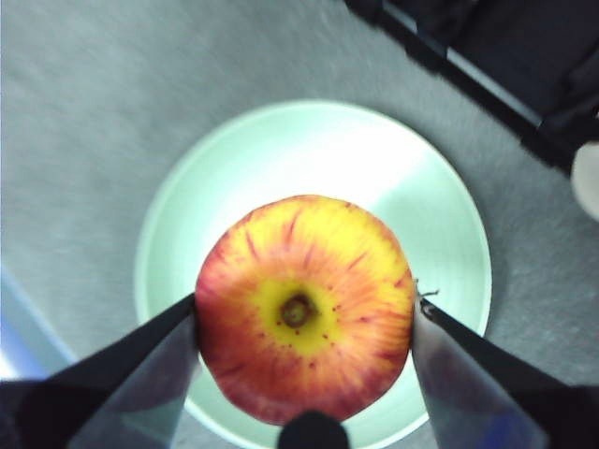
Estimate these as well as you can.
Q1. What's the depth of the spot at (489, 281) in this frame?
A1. 0.230 metres.

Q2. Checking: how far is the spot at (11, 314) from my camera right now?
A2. 0.296 metres.

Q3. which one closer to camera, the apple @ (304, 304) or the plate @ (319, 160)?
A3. The apple.

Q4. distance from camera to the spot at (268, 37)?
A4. 0.288 metres.

